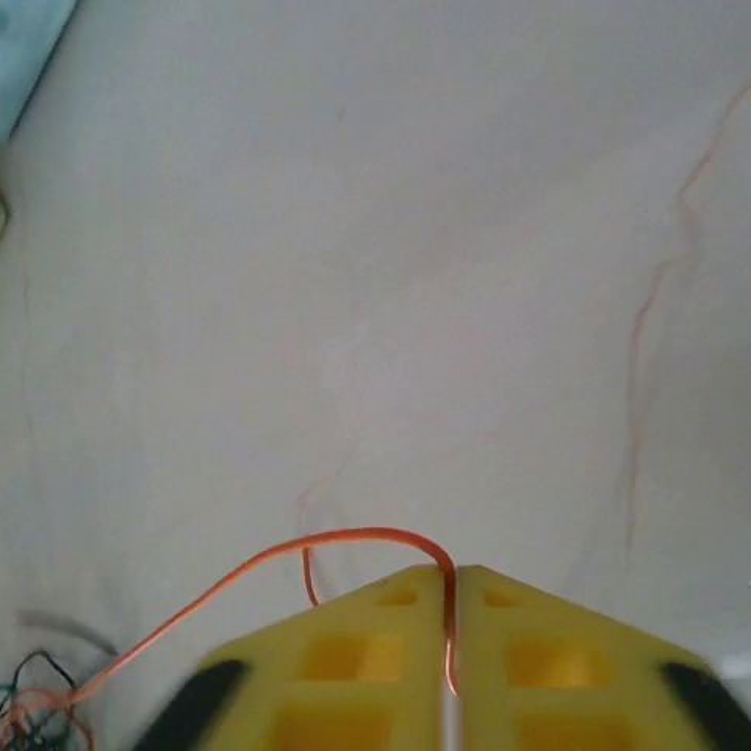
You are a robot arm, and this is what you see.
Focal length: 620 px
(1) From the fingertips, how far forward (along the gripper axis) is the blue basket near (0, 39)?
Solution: About 157 mm
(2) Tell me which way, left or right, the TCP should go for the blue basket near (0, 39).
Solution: Left
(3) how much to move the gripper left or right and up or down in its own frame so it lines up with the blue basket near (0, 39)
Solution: Left by 148 mm, up by 81 mm
